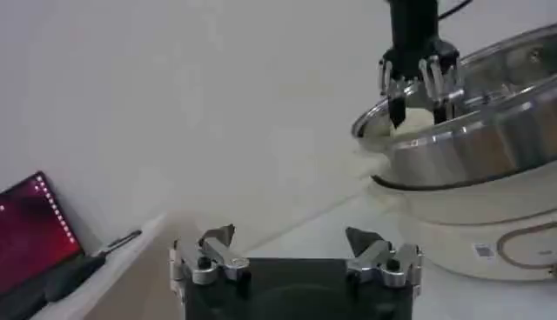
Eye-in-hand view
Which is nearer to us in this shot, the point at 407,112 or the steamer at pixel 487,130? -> steamer at pixel 487,130
